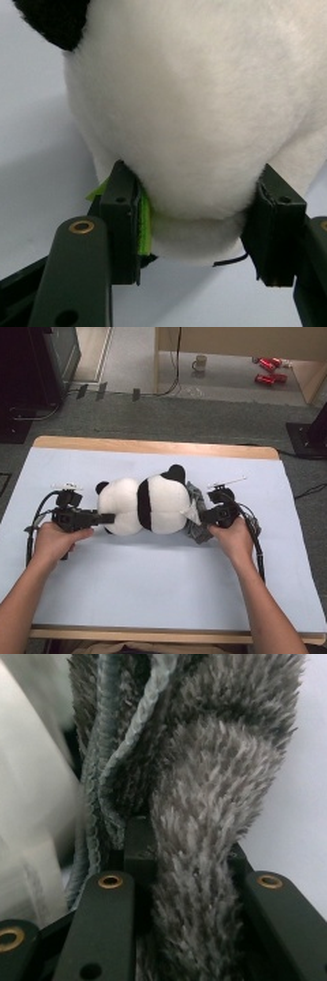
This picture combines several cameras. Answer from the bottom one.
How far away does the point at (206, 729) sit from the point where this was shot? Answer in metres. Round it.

0.08 m from the camera.

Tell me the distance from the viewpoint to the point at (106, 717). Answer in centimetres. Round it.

The camera is 9 cm from the point at (106, 717).

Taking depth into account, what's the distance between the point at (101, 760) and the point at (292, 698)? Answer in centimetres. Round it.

Just about 6 cm.

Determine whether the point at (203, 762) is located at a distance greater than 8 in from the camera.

Nope.

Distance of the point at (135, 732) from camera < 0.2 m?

Yep.

